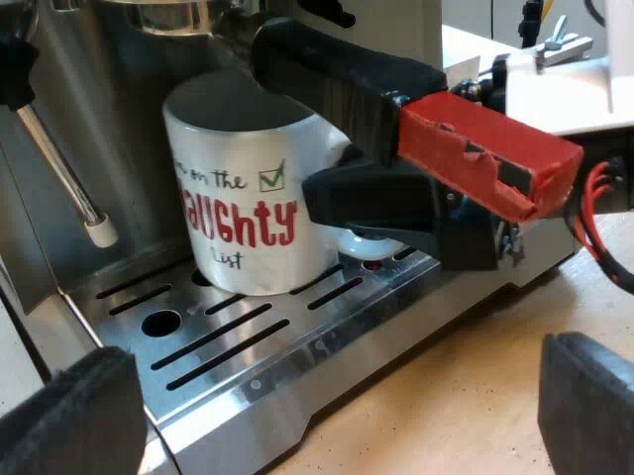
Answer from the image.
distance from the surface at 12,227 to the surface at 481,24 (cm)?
119.4 cm or so.
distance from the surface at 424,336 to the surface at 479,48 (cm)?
52.6 cm or so.
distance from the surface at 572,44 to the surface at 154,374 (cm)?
60.4 cm or so.
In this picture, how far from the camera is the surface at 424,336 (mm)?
335 mm, roughly.
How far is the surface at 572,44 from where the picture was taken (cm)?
The surface at 572,44 sits about 67.4 cm away.
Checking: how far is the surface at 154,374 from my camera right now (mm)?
The surface at 154,374 sits about 278 mm away.
